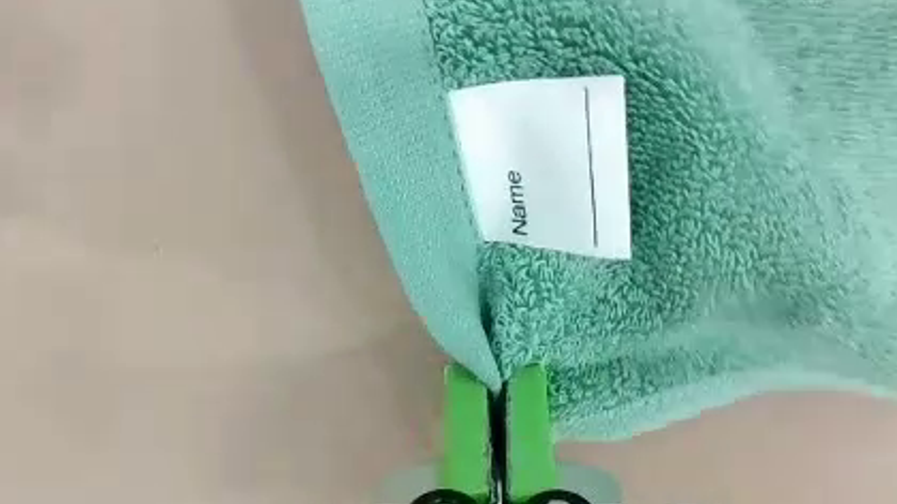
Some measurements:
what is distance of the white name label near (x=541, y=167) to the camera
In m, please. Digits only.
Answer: 0.135
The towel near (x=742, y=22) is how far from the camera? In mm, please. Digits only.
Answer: 138
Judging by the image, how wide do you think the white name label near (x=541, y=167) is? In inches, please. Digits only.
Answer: 1.1
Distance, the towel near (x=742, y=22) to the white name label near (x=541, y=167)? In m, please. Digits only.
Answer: 0.049
